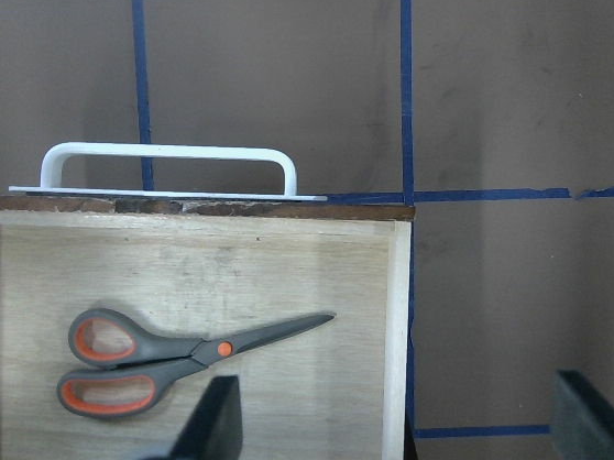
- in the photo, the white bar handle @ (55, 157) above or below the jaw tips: above
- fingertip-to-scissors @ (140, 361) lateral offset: left 17 centimetres
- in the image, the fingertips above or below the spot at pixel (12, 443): above
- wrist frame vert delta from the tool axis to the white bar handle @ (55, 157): up 7 centimetres
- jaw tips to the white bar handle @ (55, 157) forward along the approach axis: 18 centimetres
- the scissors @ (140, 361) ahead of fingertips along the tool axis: 20 centimetres
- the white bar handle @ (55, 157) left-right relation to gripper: left
